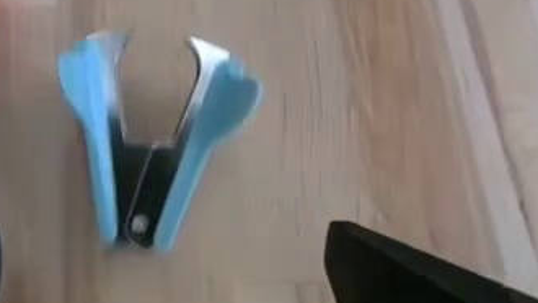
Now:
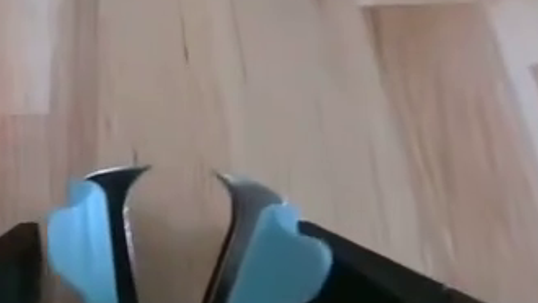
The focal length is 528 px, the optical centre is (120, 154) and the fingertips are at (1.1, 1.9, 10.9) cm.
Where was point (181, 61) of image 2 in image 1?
out of view
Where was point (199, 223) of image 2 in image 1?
[174, 91]
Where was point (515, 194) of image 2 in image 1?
[427, 74]
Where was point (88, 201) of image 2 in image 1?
[88, 51]
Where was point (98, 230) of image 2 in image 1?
[94, 74]
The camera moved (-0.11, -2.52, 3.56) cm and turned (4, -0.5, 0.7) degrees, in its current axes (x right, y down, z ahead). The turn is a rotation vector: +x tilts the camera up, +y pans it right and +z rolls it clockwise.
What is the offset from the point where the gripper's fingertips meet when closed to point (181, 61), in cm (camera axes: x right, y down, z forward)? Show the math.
In image 1: out of view, so can't triangulate
Estimated depth: about 14.6 cm
Right of the camera = (x - centre x) * depth / focal length = (181 - 120) * 14.6 / 528 = 1.7 cm
Down from the camera = (y - centre y) * depth / focal length = (61 - 154) * 14.6 / 528 = -2.6 cm
Offset = (right, down, depth) - fingertips = (1.7, -2.6, 14.6) - (1.1, 1.9, 10.9) = (0.6, -4.5, 3.7) cm
Between the fingers? no
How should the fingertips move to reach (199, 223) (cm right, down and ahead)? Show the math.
In image 1: (174, 91)
Lens distortion: small
Without the rotation = (174, 91) rotated by (-4, 0.5, -0.7) degrees = (178, 127)
Shift in y = 127 - 223 = -96 px
Pixels from centre = 127 - 154 = -27 px
Depth = (focal length * move down - pixels from centre * move ahead) / shift = (528 * (-2.52) - (-27) * 3.56) / (-96) = (-1330.56 - (-96.12)) / (-96) = -1234.44 / (-96) = 12.9 cm
Right of the camera = (x - centre x) * depth / focal length = (199 - 120) * 12.9 / 528 = 1.9 cm
Down from the camera = (y - centre y) * depth / focal length = (223 - 154) * 12.9 / 528 = 1.7 cm
Offset = (right, down, depth) - fingertips = (1.9, 1.7, 12.9) - (1.1, 1.9, 10.9) = (0.8, -0.2, 2.0) cm
Between the fingers? no
